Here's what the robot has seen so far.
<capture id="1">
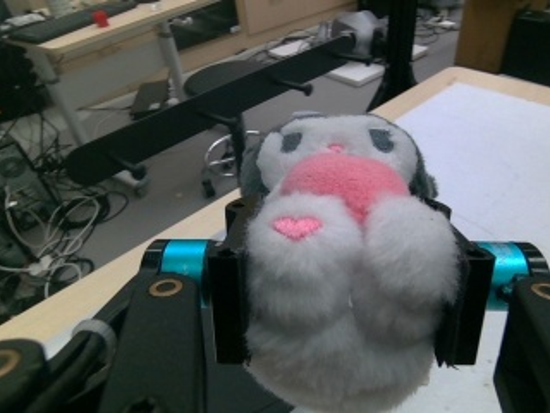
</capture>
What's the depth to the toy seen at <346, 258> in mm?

approx. 68 mm

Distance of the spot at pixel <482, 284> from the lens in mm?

approx. 72 mm

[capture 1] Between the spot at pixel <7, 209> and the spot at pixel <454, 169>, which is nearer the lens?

the spot at pixel <454, 169>

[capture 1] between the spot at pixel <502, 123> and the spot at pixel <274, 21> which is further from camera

the spot at pixel <274, 21>

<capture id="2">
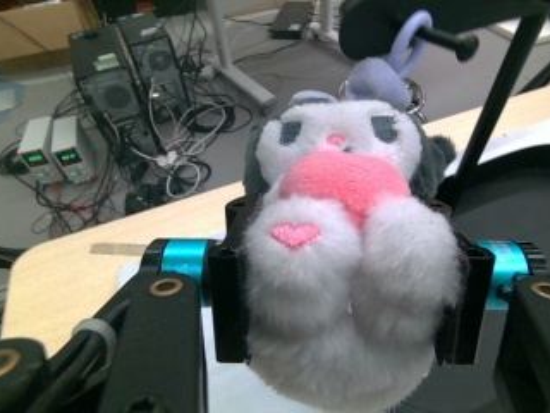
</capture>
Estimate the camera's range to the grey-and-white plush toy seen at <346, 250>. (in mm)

approx. 70 mm

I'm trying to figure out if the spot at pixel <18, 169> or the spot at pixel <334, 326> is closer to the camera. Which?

the spot at pixel <334, 326>

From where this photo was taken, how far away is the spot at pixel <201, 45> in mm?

approx. 2012 mm

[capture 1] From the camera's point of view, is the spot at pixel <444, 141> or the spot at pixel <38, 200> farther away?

the spot at pixel <38, 200>

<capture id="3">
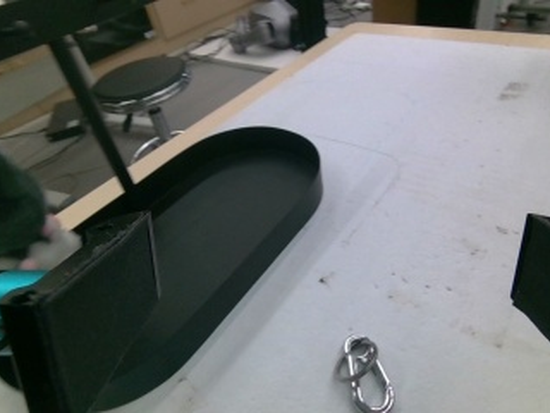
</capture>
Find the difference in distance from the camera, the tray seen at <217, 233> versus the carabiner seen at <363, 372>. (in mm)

approx. 117 mm

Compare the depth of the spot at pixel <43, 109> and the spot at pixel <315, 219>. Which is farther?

the spot at pixel <43, 109>

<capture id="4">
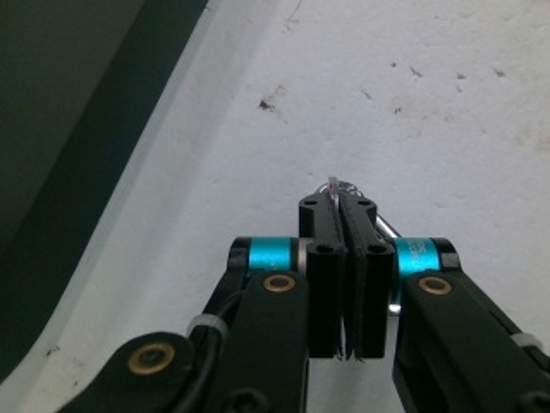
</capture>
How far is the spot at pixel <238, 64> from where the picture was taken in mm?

approx. 153 mm

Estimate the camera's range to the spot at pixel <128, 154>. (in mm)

approx. 146 mm

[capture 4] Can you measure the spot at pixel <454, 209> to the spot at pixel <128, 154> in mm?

approx. 121 mm

